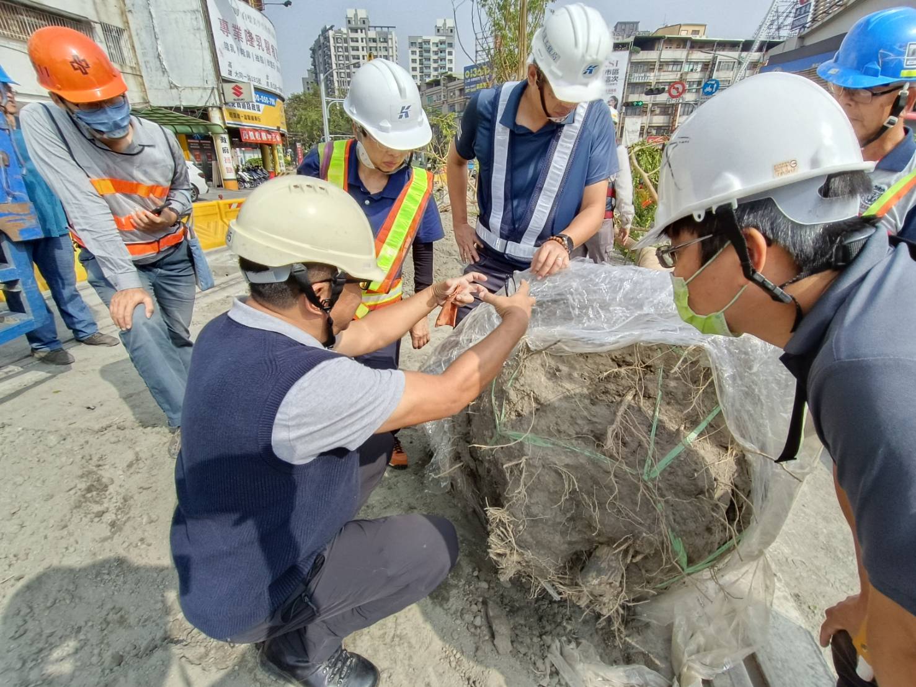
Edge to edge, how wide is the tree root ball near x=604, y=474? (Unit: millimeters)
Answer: Around 624 mm.
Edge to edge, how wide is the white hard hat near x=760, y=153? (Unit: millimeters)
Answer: Around 206 mm.
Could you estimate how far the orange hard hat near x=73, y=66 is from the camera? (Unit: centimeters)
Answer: Around 140.9 cm.
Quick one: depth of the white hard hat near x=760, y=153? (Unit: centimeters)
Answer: Around 76.6 cm.
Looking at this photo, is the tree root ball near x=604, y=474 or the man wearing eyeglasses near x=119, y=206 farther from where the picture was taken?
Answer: The man wearing eyeglasses.
